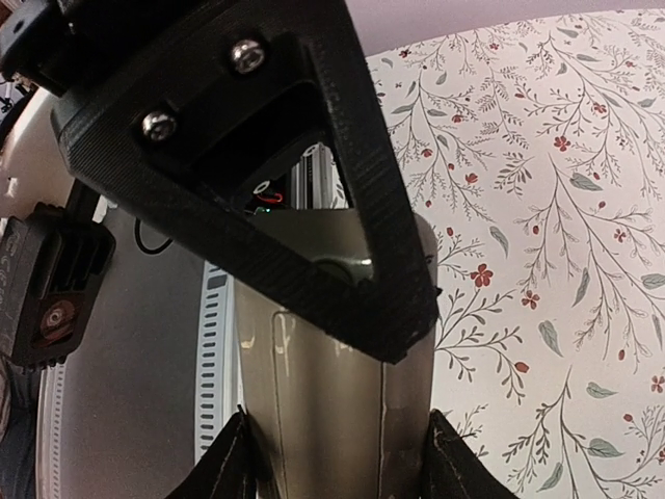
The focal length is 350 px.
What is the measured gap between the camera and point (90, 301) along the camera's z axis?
106 mm

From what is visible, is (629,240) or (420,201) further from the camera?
(420,201)

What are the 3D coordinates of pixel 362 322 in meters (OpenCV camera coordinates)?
(0.005, 0.015, 0.068)

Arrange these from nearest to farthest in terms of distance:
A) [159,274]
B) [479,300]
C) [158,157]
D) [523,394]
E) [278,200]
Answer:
[158,157], [523,394], [479,300], [278,200], [159,274]

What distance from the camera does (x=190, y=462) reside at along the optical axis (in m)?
0.302

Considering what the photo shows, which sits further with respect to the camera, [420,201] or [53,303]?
[420,201]

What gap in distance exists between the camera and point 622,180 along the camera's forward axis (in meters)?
0.250

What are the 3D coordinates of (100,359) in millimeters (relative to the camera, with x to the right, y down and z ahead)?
(-342, 163, 424)

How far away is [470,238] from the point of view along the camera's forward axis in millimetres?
294

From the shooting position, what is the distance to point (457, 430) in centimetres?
23.3

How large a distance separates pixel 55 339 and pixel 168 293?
0.340 m

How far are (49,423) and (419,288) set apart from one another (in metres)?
0.696

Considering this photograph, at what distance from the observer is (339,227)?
7.8cm

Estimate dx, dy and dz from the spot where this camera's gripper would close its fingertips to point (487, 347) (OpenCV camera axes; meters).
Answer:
(0.118, 0.026, 0.157)

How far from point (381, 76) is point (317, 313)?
438mm

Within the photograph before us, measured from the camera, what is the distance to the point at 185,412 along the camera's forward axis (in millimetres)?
330

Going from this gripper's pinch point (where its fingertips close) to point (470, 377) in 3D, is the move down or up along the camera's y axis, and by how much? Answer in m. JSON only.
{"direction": "down", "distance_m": 0.048}

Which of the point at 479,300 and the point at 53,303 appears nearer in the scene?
the point at 53,303

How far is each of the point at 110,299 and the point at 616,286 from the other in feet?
2.036

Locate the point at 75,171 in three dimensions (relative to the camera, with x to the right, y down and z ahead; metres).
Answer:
(-0.051, -0.015, 0.056)

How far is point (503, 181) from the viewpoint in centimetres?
30.2

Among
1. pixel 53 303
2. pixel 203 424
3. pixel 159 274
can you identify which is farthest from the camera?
pixel 159 274

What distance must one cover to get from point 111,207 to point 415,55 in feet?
1.894

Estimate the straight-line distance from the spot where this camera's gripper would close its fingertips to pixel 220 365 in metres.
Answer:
0.279

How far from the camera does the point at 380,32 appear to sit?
0.448 meters

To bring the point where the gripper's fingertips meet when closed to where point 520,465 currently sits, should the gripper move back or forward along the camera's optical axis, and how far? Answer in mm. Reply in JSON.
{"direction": "forward", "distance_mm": 108}

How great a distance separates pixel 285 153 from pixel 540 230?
25.5 cm
